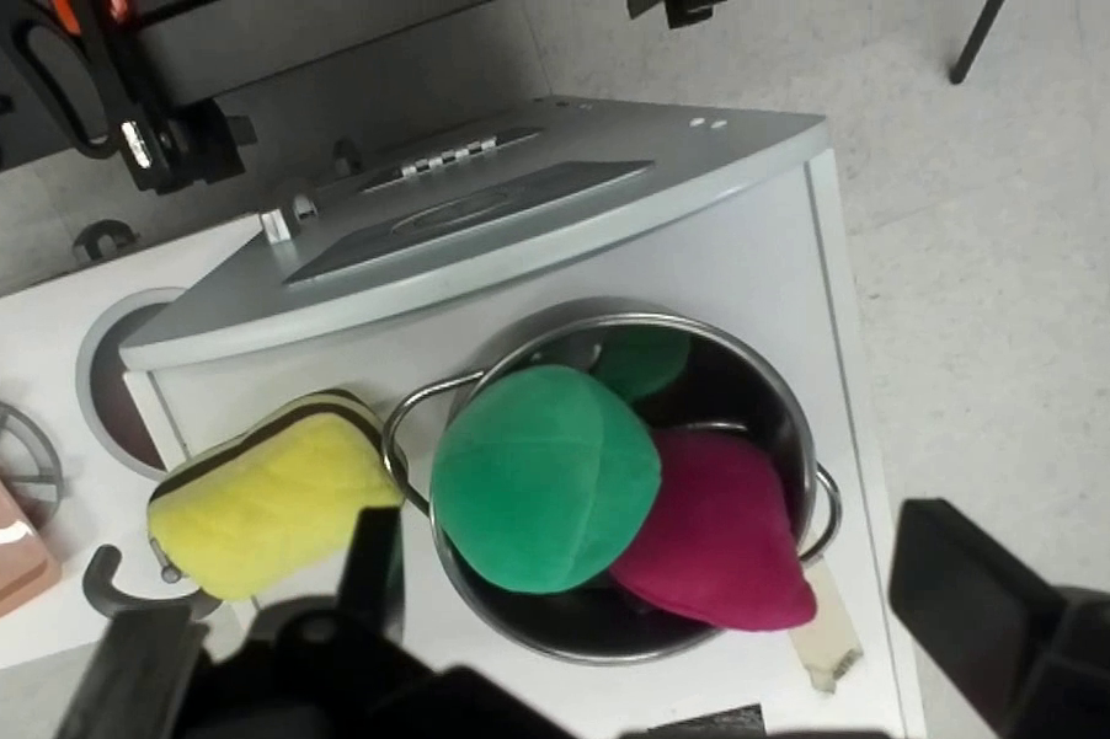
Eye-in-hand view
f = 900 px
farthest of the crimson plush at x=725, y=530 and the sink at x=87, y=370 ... The sink
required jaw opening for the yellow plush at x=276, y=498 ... 1.9 in
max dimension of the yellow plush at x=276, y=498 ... 3.4 in
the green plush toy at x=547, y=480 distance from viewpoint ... 9.2 in
